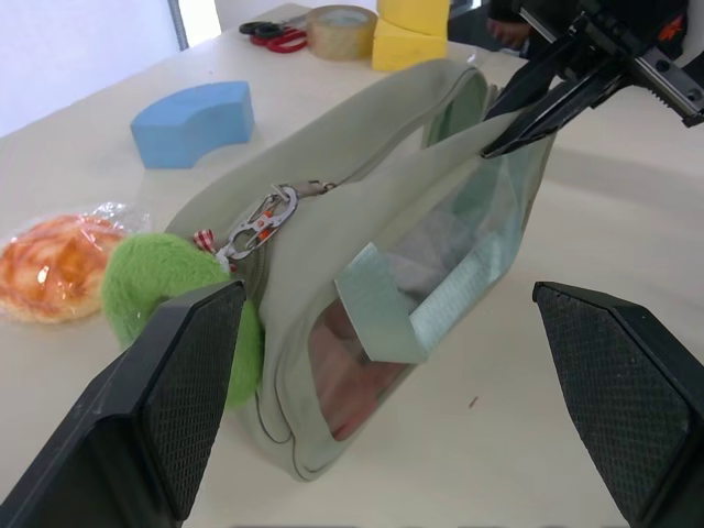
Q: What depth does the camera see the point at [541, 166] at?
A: It's about 26.1 centimetres away.
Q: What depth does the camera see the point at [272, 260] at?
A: It's about 16.8 centimetres away.
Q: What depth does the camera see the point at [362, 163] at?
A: It's about 21.8 centimetres away.
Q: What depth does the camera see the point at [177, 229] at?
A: It's about 17.3 centimetres away.
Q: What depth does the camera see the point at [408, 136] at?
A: It's about 23.2 centimetres away.
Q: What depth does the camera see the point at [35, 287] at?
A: It's about 29.7 centimetres away.
